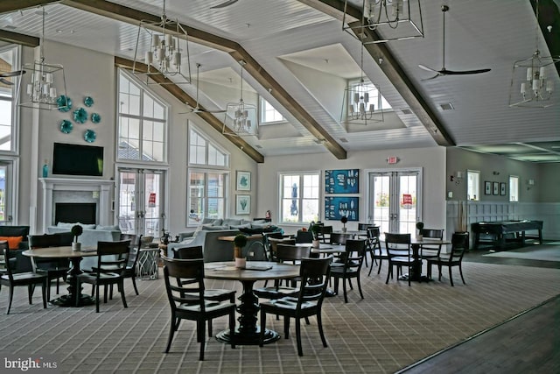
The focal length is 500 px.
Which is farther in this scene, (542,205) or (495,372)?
(542,205)

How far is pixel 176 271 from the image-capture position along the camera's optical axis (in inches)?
168

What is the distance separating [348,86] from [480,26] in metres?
5.01

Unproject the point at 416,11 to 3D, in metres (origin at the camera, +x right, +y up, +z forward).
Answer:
(2.16, 2.78, 7.97)

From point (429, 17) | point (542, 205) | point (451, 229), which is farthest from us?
point (542, 205)

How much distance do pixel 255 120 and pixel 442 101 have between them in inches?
237

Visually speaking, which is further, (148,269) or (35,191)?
(35,191)

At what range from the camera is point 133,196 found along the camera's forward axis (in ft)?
41.7

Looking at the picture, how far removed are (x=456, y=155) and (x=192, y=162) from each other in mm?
7044

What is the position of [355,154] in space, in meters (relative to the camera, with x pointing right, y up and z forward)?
(2.08, 0.89, 13.80)

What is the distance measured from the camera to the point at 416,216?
12.6m

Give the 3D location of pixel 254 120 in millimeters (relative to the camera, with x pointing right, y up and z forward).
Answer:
(-759, 1956, 14750)

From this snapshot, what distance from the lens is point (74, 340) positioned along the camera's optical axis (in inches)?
185

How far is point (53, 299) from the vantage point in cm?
632

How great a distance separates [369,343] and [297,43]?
22.4ft

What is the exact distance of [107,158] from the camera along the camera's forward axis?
1154cm

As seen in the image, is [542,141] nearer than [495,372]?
No

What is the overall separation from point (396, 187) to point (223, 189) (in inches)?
203

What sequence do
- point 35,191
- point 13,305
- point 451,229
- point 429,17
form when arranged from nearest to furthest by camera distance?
1. point 13,305
2. point 429,17
3. point 35,191
4. point 451,229

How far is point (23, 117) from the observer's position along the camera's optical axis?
10547mm

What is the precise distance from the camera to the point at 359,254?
7.06 m

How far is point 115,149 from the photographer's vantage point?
1220cm

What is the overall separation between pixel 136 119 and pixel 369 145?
6076mm
